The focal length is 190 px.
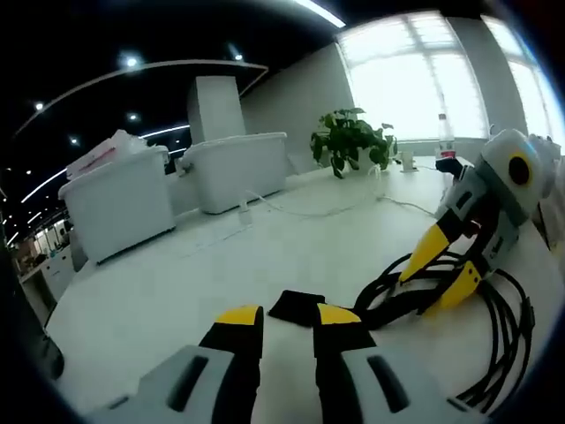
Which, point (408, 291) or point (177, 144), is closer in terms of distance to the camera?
point (408, 291)

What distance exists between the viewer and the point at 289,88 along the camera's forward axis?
2.803 metres

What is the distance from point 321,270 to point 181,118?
5.121 meters

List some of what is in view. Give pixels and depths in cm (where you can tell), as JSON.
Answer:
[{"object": "desktop", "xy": [177, 291], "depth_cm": 20.6}, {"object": "bottle", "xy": [445, 137]}, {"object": "cable", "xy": [508, 327]}, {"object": "black Velcro strap", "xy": [296, 305], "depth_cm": 15.8}, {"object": "potted plant", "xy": [350, 141], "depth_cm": 73.3}]

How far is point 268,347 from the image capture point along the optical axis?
0.117m

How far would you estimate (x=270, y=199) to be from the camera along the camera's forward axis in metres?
0.658

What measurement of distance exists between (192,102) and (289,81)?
5.673 feet

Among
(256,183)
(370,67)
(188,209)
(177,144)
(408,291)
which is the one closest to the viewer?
(408,291)

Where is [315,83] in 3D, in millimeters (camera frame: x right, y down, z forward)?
(421, -2089, 2407)

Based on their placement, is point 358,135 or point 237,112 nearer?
point 358,135

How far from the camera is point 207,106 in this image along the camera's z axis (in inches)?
91.90

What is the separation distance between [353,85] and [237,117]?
189.3cm

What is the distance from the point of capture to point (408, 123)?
5.729 feet

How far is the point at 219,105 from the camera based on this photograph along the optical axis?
8.054ft

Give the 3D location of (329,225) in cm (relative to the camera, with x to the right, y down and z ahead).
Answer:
(7.2, 1.9, 32.6)

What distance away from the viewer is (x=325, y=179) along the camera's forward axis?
85.0 cm

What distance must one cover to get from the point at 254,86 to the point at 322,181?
3803mm

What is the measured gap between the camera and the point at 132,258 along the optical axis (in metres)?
0.351
